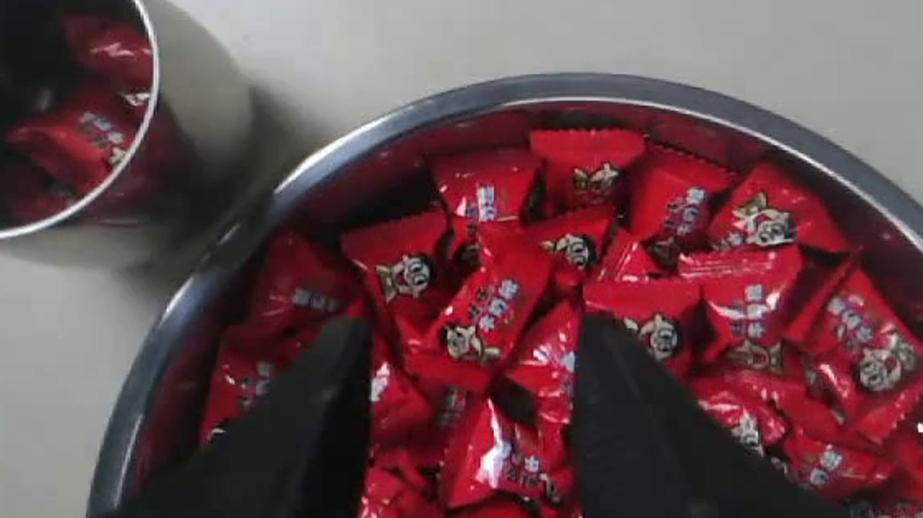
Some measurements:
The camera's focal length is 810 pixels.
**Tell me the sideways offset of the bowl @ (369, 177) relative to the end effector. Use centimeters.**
Left: 2.7 centimeters.

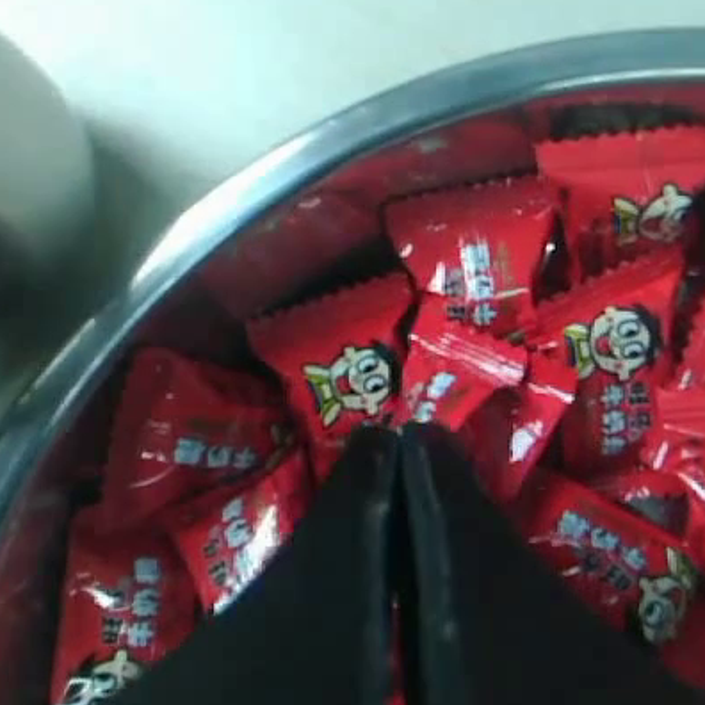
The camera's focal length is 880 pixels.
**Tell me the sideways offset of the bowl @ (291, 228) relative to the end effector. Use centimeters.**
Left: 1.7 centimeters.

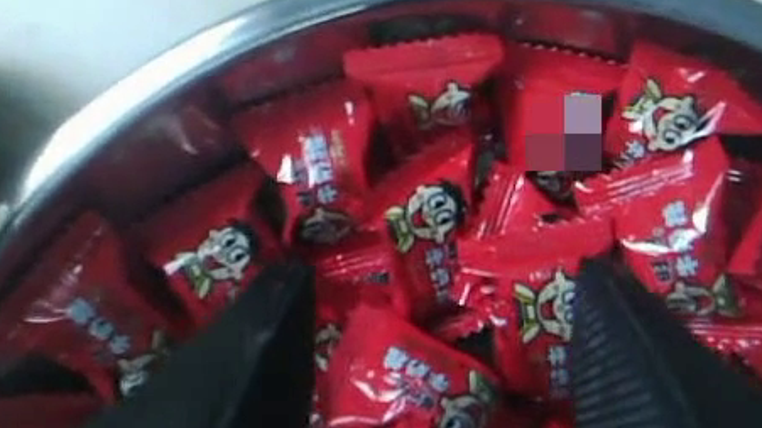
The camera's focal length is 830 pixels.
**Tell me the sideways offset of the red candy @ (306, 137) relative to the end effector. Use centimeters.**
Left: 2.8 centimeters.

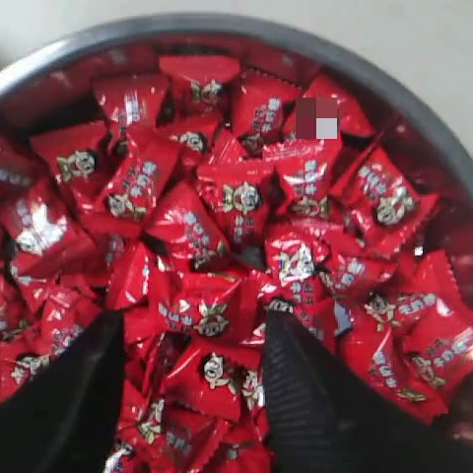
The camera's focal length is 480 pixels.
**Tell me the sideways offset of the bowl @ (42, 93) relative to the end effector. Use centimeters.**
Left: 5.6 centimeters.

